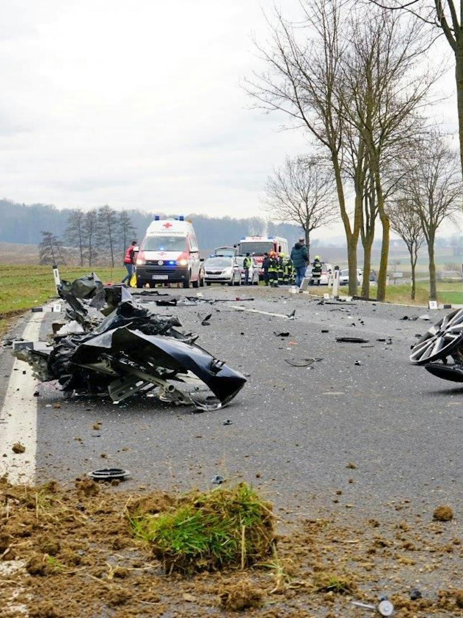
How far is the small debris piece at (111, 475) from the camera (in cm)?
423.4
